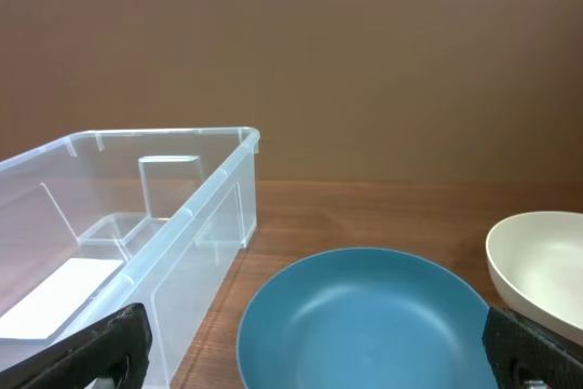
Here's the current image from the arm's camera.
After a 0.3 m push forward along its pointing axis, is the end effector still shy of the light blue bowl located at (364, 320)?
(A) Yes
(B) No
B
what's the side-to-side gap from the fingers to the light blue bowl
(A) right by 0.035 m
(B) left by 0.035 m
A
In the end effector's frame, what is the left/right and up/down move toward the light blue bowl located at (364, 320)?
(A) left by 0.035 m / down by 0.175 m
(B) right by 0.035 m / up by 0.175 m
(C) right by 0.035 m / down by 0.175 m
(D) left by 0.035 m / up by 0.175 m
C
